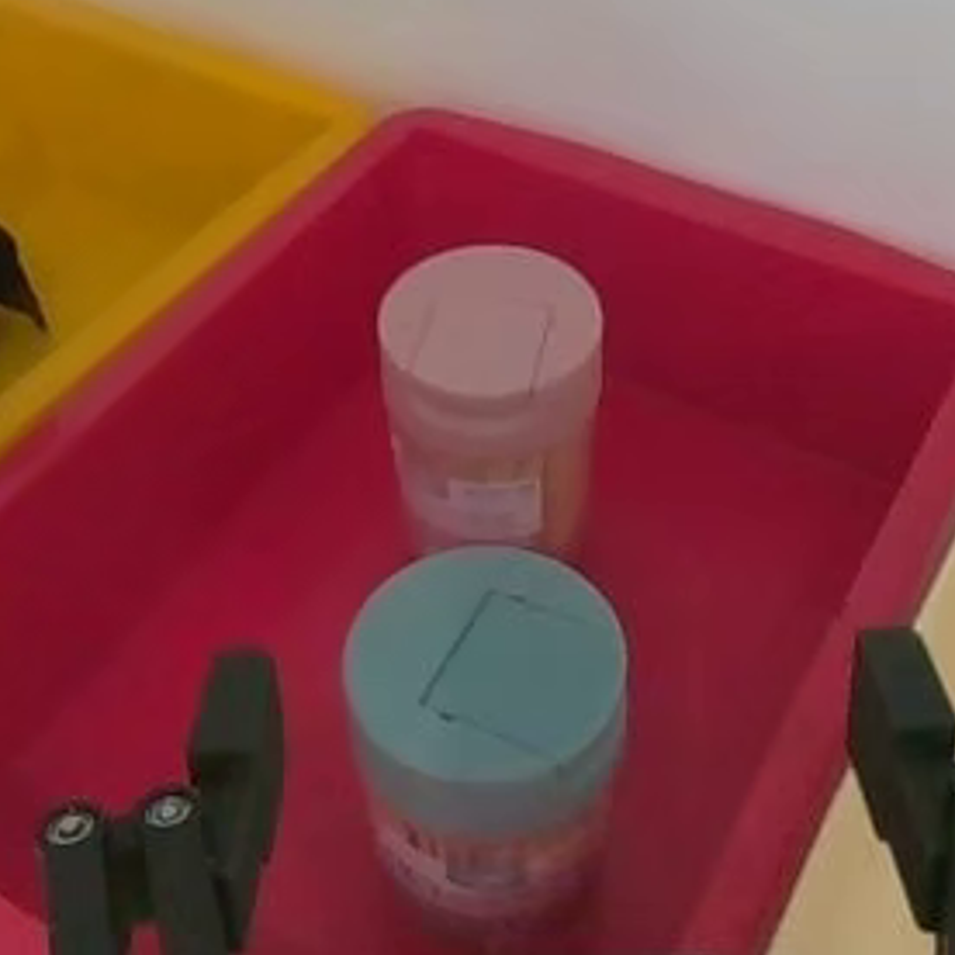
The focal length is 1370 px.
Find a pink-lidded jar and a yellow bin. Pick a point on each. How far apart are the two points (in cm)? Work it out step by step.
Pink-lidded jar: pixel (493, 330), depth ≈ 29.6 cm
Yellow bin: pixel (133, 147), depth ≈ 43.2 cm
Offset in the image plane ≈ 13.2 cm
Depth offset = 43.2 - 29.6 = 13.6 cm
Total distance = √(offset in the image plane² + depth offset²) = √(13.2² + 13.6²) = 19.0 cm
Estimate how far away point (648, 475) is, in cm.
36.5
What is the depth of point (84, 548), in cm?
30.7
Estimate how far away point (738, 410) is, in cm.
37.2
